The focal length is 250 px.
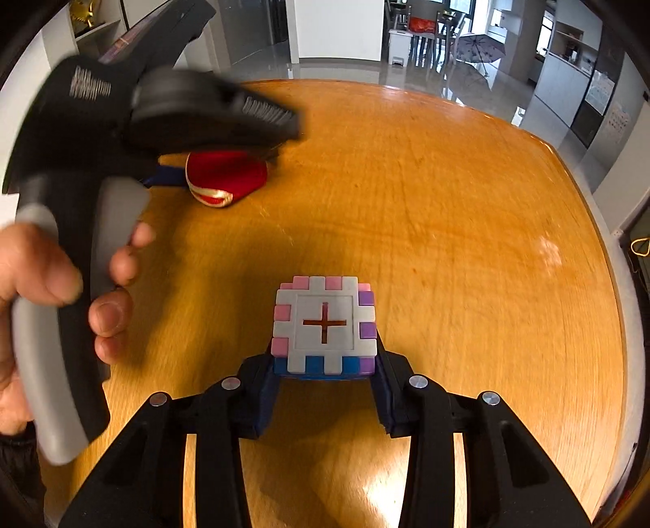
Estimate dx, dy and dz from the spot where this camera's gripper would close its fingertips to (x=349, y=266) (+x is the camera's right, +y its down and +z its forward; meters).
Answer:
(0.012, -0.040, 0.011)

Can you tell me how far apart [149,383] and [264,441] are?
7.5 cm

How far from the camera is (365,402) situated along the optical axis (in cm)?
10.6

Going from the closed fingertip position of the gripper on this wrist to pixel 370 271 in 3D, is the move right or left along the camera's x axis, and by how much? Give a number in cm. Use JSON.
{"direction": "right", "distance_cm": 2.4}

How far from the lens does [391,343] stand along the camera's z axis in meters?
0.12

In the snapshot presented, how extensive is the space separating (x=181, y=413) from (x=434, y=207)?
0.610ft

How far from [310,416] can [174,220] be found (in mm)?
164

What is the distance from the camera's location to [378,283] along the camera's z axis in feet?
0.44

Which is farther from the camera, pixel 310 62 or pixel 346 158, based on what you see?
pixel 310 62

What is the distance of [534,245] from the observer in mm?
147

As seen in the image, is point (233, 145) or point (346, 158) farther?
point (346, 158)

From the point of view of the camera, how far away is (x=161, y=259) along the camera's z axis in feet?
0.48

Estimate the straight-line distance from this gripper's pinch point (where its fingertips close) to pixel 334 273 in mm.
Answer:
38

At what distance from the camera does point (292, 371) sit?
8.7 cm

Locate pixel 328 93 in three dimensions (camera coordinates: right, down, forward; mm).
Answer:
(5, -234, 263)

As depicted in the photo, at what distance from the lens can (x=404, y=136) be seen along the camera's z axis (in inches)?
8.22

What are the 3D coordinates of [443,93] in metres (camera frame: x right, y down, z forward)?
(0.998, -1.517, 1.511)

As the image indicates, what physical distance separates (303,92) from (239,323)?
0.994 feet

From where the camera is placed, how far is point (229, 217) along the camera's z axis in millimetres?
161

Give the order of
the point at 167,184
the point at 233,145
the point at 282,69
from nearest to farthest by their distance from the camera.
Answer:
the point at 233,145 → the point at 167,184 → the point at 282,69

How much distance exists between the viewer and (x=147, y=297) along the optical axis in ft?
0.43

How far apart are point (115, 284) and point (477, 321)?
177 mm

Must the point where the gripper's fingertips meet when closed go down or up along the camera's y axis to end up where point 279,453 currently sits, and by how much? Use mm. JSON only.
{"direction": "down", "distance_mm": 48}

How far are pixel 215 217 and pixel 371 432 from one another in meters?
0.16

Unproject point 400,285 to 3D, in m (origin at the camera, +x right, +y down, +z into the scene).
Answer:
(0.042, 0.007, 0.134)

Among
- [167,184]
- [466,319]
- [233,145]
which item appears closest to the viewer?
[233,145]

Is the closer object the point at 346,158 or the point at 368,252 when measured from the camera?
the point at 368,252
